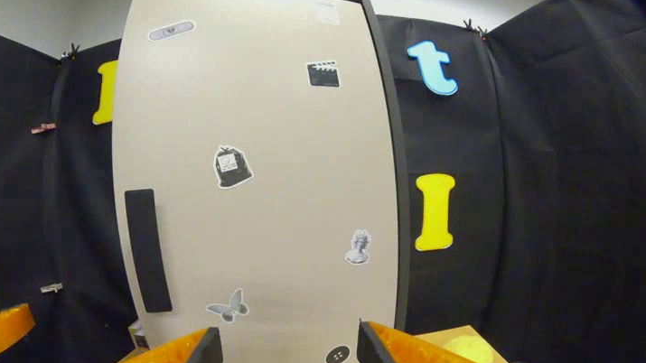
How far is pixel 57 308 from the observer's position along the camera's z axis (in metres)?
0.209

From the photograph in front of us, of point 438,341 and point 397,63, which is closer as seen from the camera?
point 438,341

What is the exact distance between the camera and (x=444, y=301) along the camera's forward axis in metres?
0.268

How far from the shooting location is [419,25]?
0.279 metres

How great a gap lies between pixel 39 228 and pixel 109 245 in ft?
0.350

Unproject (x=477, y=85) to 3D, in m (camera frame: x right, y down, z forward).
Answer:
(0.178, -0.124, 0.279)

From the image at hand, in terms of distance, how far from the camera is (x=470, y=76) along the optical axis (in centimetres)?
27.9

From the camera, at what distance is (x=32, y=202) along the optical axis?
0.689 ft

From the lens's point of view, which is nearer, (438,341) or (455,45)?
(438,341)

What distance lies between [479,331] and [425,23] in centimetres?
41.7

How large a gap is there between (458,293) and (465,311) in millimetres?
31

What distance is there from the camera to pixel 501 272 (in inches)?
10.30

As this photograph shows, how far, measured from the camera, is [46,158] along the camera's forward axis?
0.225 m

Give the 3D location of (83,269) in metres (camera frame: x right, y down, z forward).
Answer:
(-0.276, 0.115, 0.237)

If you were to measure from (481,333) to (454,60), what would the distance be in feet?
1.175

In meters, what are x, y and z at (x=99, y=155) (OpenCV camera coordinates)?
(-0.247, -0.038, 0.253)

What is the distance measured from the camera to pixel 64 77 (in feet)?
0.775

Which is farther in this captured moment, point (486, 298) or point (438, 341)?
point (486, 298)

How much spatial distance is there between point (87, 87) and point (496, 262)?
1.746 feet

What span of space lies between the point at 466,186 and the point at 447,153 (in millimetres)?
43

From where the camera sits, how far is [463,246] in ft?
0.887
